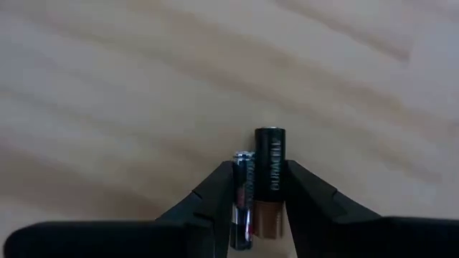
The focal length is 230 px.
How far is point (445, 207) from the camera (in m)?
0.117
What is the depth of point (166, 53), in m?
0.115
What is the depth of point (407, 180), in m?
0.117
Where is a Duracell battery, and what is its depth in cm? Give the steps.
Location: (270, 135)
Opposite edges: (268, 238), (270, 127)
Span in pixels = √((270 - 268)² + (238 - 127)²) = 111 px
Physical span ≈ 4.8 cm
Distance = focal length · physical span / span in pixels = 230 · 4.8 / 111 = 9.9 cm
